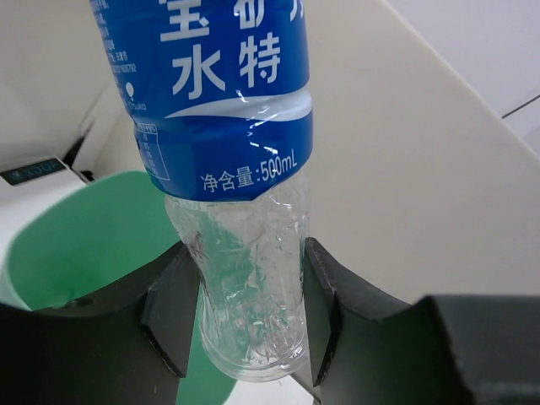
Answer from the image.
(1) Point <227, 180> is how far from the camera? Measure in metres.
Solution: The camera is 0.091 metres from point <227, 180>.
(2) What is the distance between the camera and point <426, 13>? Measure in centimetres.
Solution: Looks like 64.2 centimetres.
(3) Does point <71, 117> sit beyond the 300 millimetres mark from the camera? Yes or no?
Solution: Yes.
